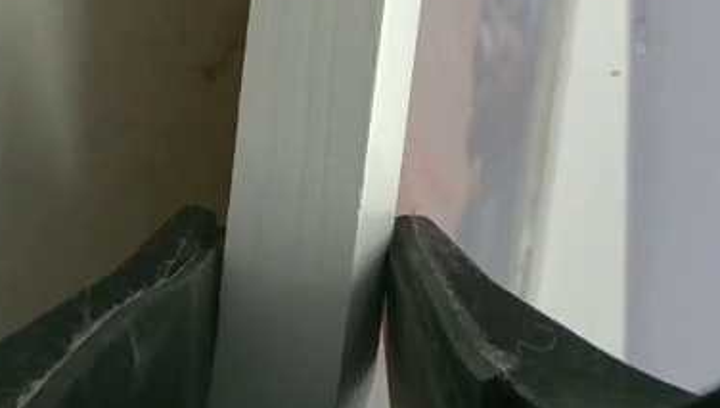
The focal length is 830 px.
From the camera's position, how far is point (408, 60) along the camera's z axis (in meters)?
0.12

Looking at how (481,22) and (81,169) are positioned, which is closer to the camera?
(81,169)

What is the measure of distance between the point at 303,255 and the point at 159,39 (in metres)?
0.09

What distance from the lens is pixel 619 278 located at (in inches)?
29.76

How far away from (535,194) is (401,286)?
1.175 ft

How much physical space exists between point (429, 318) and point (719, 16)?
0.61m

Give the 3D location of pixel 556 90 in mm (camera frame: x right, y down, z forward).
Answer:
(110, -64, 470)

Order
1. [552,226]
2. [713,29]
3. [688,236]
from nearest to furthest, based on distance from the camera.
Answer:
[552,226] → [713,29] → [688,236]

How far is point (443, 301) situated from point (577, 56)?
0.43 metres

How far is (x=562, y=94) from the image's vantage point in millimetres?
484

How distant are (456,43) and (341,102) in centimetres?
21.3

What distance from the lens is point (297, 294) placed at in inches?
4.68

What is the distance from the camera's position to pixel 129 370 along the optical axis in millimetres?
80

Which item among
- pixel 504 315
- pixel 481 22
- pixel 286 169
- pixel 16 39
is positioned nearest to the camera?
pixel 504 315

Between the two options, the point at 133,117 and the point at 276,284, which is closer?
the point at 276,284

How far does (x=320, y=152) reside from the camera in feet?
0.38

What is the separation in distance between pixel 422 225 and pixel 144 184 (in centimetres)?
8.1

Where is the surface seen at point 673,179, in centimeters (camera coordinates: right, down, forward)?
(27.2, -2.3, 74.0)

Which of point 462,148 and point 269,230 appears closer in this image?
point 269,230

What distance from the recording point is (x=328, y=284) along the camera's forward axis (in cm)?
11.8

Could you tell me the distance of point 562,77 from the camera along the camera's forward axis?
1.567 ft

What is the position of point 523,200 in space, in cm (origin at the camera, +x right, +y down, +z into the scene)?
(8.6, -0.3, 44.5)

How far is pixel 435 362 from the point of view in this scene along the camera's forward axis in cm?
9.3
